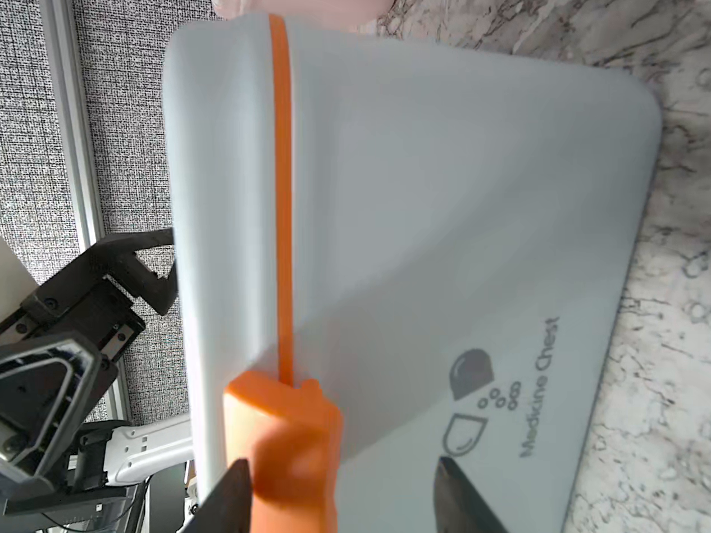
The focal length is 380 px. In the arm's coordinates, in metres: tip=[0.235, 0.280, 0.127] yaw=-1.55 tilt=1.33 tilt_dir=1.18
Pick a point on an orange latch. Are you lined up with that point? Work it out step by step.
Orange latch: pixel (286, 442)
Going straight down, the gripper lands at: (346, 482)
Gap right in the image ≈ 0.003 m
Gap up in the image ≈ 0.013 m
Image right, in the arm's axes = (cos(yaw), sin(yaw)) = (cos(-1.55), sin(-1.55)) = (0.021, -1.000)
Image up, in the arm's axes = (-sin(yaw), cos(yaw)) = (1.000, 0.021)
Move = gap right · image right + gap up · image up = 0.003 · (0.021, -1.000) + 0.013 · (1.000, 0.021) = (0.013, -0.003) m
Goal = tip + move = (0.235, 0.280) + (0.013, -0.003) = (0.248, 0.277) m
Length of the move = √(0.013² + (-0.003)²) = 0.013 m
Lined up (within 0.02 m)? 0.013 < 0.02, so yes
